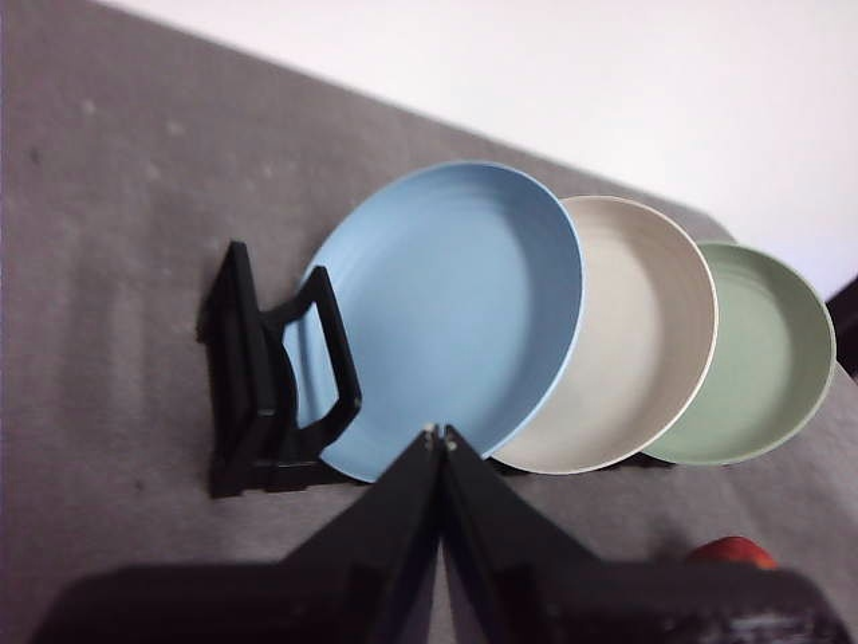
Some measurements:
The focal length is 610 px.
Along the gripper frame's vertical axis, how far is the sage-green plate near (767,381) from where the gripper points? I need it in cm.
down 14.6
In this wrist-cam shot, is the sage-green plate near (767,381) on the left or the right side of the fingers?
right
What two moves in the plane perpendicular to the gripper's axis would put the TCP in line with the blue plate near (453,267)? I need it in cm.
right 0.9, down 3.1
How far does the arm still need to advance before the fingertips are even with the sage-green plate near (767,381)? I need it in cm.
33.2
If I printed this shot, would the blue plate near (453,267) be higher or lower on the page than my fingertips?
higher
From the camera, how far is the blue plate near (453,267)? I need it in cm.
38.6
